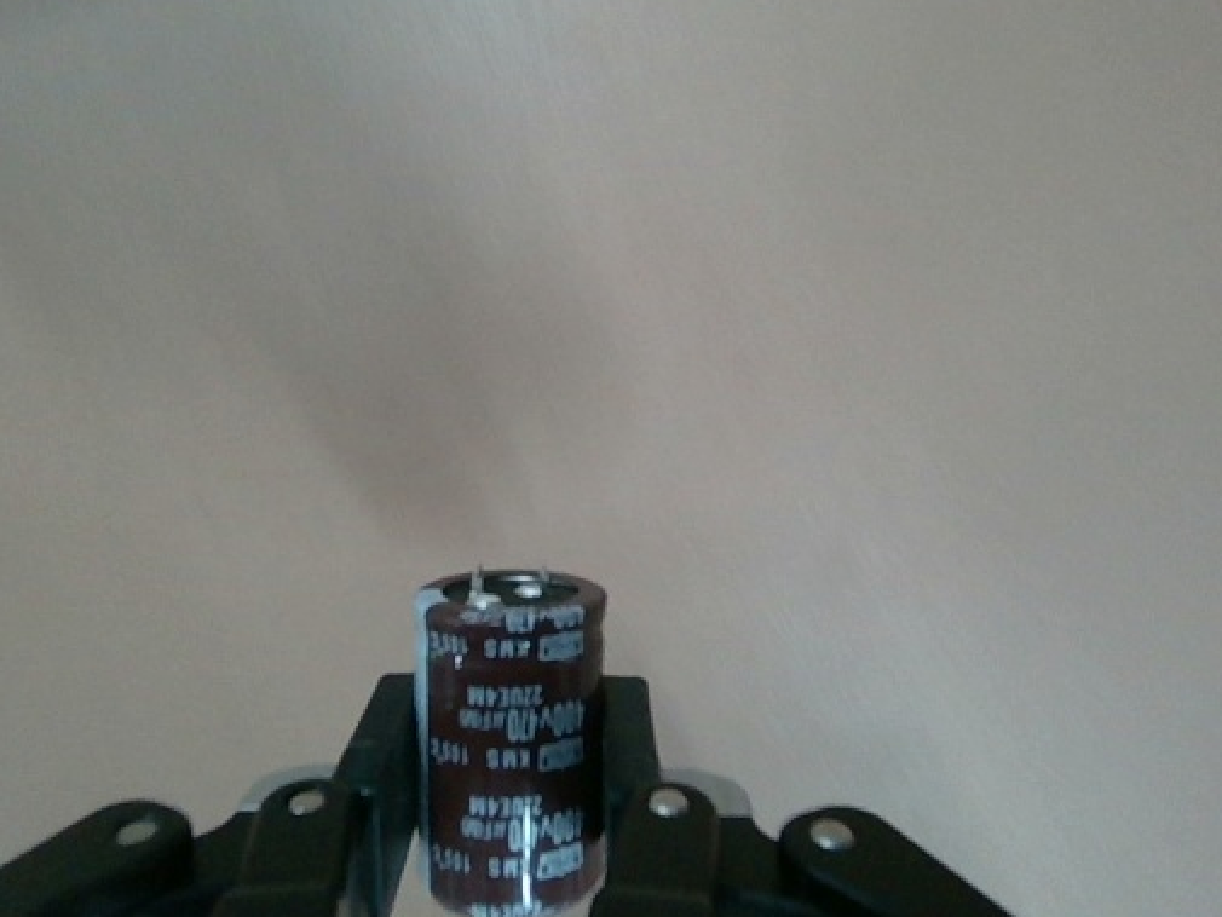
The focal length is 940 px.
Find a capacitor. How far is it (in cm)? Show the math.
Pixel: (506, 751)
Endpoints: (419, 746), (598, 746)
Apparent span = 598 - 419 = 179 px
Real span ≈ 2.6 cm
Distance from the camera = focal length · real span / apparent span = 940 · 2.6 / 179 = 13.7 cm
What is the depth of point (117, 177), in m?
0.24
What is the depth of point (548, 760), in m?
0.13
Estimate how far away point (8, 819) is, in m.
0.26
